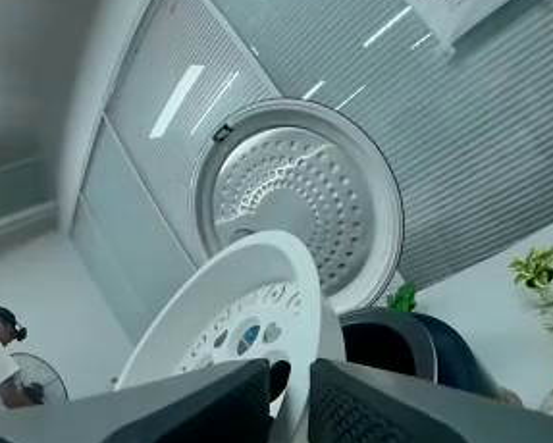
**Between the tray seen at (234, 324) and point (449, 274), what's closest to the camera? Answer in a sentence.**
For the tray seen at (234, 324) versus point (449, 274), closer to the camera is the tray seen at (234, 324).

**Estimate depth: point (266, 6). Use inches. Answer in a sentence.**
Along the camera's viewing axis, point (266, 6) is 36.3 inches out.

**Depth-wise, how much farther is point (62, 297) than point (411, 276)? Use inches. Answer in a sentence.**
Along the optical axis, point (62, 297) is offset behind point (411, 276) by 75.5 inches.

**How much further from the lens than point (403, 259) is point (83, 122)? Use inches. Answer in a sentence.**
The additional distance from the camera to point (83, 122), beyond point (403, 259), is 38.1 inches.

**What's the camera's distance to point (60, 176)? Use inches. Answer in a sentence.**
Seen from the camera, point (60, 176) lies at a depth of 102.4 inches.

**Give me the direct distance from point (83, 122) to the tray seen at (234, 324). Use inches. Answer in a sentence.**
The vector from point (83, 122) to the tray seen at (234, 324) has a length of 95.9 inches.

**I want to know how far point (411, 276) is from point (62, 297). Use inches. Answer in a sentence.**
Measured point to point, point (411, 276) and point (62, 297) are 141.9 inches apart.

